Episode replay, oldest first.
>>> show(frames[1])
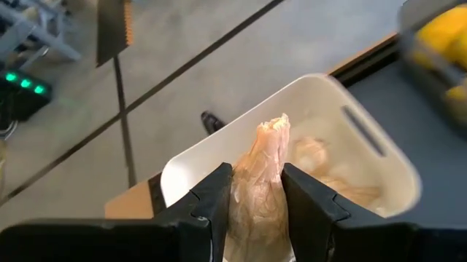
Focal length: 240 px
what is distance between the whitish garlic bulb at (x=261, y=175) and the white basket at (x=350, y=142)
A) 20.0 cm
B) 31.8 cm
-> A) 20.0 cm
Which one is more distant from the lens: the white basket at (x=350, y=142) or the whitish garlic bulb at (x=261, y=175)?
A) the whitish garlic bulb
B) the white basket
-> B) the white basket
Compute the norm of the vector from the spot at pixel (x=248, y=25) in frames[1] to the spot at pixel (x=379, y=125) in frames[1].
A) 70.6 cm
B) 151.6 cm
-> B) 151.6 cm
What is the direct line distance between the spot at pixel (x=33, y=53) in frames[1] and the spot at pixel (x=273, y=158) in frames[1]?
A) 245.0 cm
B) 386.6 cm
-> B) 386.6 cm
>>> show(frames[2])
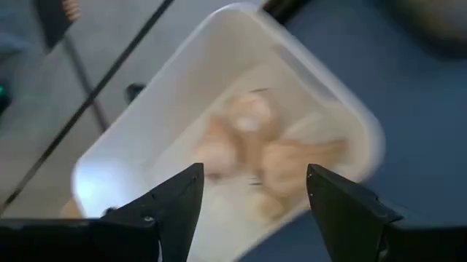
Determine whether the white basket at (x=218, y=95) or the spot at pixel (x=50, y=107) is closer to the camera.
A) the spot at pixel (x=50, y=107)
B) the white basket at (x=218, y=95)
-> B) the white basket at (x=218, y=95)
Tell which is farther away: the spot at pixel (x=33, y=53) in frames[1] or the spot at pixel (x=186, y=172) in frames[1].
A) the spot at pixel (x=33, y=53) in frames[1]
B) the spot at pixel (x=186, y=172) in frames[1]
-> A) the spot at pixel (x=33, y=53) in frames[1]
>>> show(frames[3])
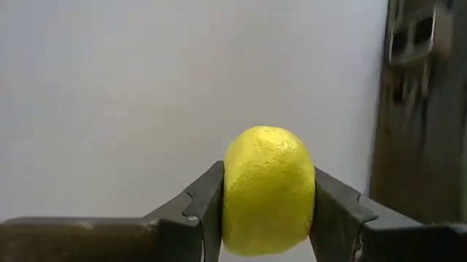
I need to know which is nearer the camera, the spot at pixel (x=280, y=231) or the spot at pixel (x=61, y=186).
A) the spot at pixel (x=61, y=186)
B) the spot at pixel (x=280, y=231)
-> B) the spot at pixel (x=280, y=231)
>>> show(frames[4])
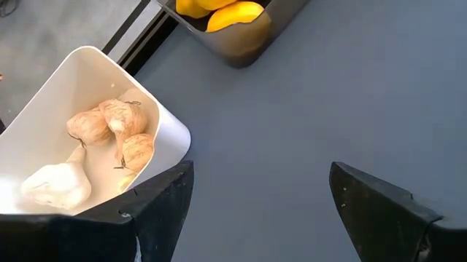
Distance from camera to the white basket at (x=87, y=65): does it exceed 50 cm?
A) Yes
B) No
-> B) No
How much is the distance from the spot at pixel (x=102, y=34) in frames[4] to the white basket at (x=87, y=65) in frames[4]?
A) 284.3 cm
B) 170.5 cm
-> B) 170.5 cm
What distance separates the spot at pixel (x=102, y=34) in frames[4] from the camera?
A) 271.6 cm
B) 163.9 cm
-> B) 163.9 cm
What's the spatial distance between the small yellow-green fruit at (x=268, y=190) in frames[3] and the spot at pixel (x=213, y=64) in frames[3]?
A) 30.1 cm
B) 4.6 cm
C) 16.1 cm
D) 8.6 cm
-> C) 16.1 cm
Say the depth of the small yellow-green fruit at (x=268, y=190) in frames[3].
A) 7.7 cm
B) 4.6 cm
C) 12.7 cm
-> A) 7.7 cm
